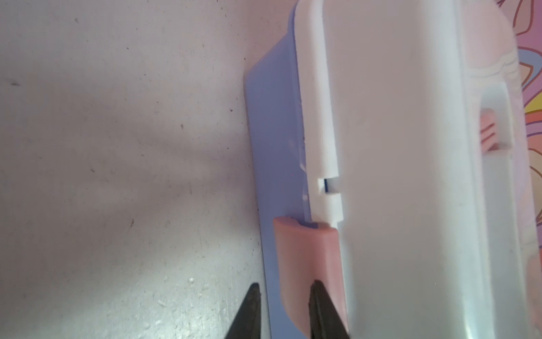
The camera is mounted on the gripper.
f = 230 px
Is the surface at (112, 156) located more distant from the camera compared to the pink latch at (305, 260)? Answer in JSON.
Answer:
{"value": true}
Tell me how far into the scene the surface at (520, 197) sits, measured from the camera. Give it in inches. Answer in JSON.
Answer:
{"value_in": 4.5}
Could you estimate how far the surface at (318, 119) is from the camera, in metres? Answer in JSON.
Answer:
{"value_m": 0.094}
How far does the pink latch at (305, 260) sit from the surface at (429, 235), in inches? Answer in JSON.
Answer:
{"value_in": 1.9}
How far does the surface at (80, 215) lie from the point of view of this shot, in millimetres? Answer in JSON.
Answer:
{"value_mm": 120}
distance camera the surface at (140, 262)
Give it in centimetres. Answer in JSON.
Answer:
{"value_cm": 13.3}
